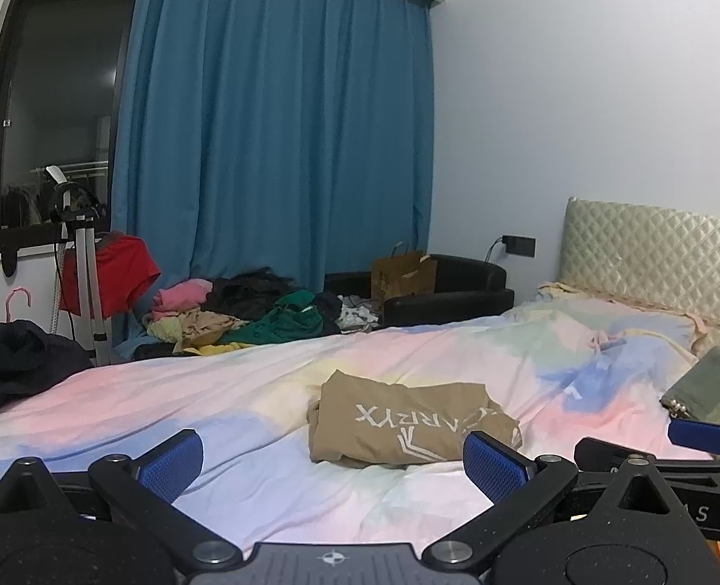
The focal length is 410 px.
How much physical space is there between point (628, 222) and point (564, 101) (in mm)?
716

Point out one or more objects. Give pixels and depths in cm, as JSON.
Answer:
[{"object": "quilted headboard", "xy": [668, 252], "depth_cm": 117.5}, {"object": "blue curtains", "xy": [276, 149], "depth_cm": 187.4}, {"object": "tan T-shirt", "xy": [412, 426], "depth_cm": 55.1}, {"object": "bed", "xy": [222, 393], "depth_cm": 57.7}]

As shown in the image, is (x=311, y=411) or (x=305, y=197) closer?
(x=311, y=411)

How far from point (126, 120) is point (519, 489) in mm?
1989

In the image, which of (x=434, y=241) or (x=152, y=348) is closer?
(x=152, y=348)

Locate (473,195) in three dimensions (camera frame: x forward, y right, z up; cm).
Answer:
(217.8, 63.8, 55.8)

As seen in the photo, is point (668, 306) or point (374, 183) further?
point (374, 183)

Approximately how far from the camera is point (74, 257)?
3.718ft

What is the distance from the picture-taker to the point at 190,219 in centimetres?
168.9

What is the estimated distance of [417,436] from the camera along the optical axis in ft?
1.750

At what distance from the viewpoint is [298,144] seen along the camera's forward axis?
192.5 cm

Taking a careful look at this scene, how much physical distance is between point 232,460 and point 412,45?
2621 mm

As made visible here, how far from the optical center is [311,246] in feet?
6.707

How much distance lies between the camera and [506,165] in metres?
1.976

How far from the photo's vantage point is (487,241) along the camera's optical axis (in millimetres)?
2105

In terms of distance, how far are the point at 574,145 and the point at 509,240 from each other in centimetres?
60.8

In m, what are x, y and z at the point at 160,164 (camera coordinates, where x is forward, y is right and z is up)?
(1.600, -0.885, 0.604)

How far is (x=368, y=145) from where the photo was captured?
7.065ft
